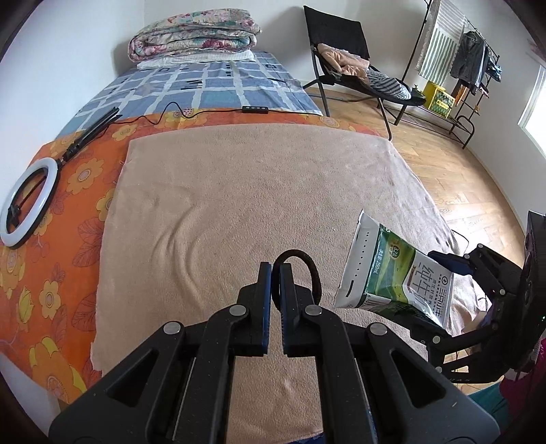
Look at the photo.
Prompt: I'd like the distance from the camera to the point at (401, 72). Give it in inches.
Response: 54.0 inches

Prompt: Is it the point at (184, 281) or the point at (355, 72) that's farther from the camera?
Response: The point at (355, 72)

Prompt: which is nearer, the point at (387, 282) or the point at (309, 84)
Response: The point at (387, 282)

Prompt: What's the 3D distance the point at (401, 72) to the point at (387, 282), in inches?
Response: 85.5 inches

